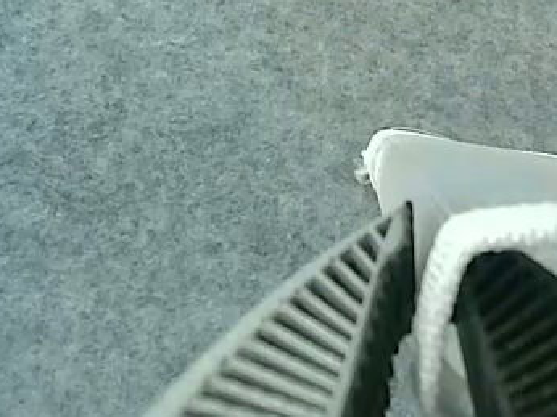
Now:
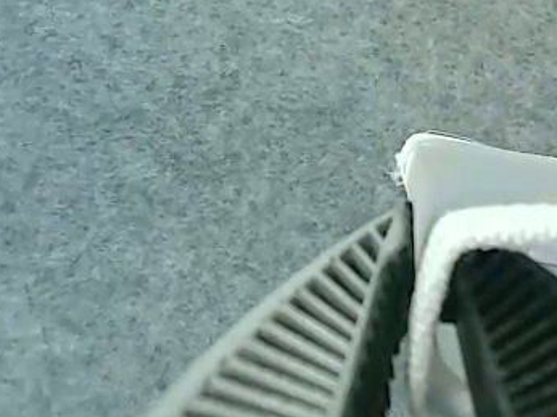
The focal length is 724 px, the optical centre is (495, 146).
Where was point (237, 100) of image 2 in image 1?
[125, 129]
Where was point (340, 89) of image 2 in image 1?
[231, 104]
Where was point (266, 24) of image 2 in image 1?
[148, 48]
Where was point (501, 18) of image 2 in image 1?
[390, 13]
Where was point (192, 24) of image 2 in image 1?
[69, 58]
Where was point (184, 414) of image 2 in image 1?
on the gripper
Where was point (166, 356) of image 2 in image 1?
[77, 401]
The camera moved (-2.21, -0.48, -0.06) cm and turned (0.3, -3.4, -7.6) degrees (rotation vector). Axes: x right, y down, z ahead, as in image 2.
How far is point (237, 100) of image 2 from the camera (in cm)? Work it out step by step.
Match in image 1: (125, 129)
Lens distortion: small
Without the rotation = (125, 129) rotated by (-0.3, 3.4, 7.6) degrees = (183, 89)
Disparity in x = 183 − 237 = -54 px
Pixels from centre = 183 − 495 = -312 px
Depth = (focal length × move right − pixels from centre × move ahead) ÷ disparity = (724 × (-2.21) − (-312) × (-0.06)) ÷ (-54) = (-1600.04 − 18.72) ÷ (-54) = -1618.76 ÷ (-54) = 30.0 cm
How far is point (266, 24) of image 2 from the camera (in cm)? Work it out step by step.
Match in image 1: (148, 48)
Lens distortion: small
Without the rotation = (148, 48) rotated by (-0.3, 3.4, 7.6) degrees = (215, 13)
Disparity in x = 215 − 266 = -51 px
Pixels from centre = 215 − 495 = -280 px
Depth = (focal length × move right − pixels from centre × move ahead) ÷ disparity = (724 × (-2.21) − (-280) × (-0.06)) ÷ (-51) = (-1600.04 − 16.8) ÷ (-51) = -1616.84 ÷ (-51) = 31.7 cm
